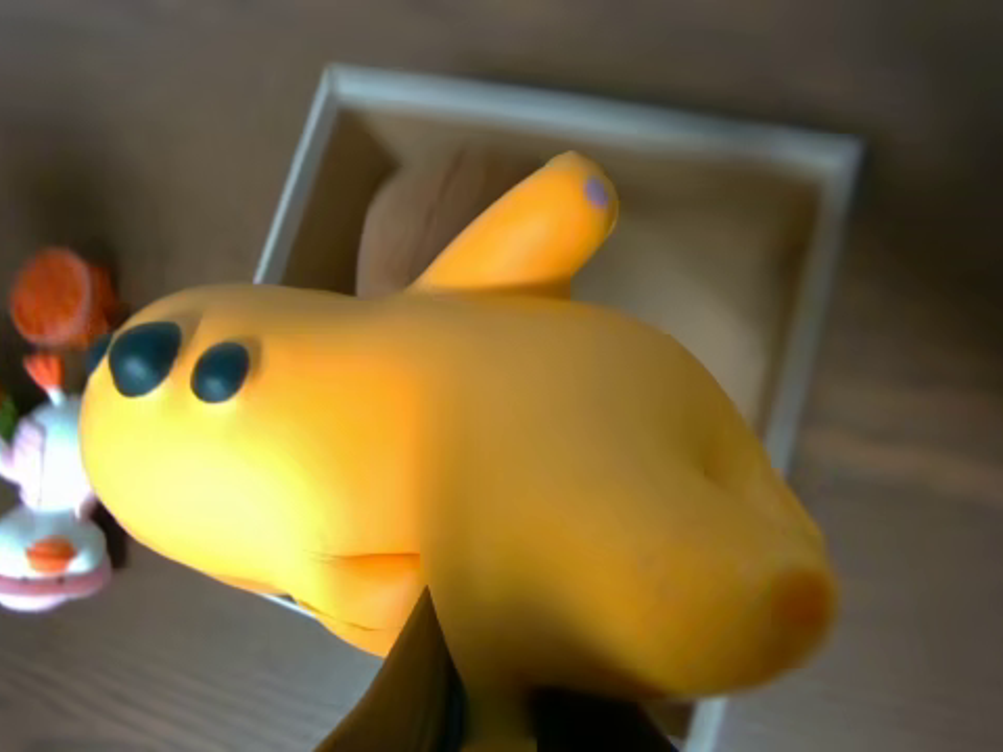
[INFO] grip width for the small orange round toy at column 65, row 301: 56 millimetres.
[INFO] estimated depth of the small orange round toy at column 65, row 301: 365 millimetres.
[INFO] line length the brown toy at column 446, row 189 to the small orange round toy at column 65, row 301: 243 millimetres.
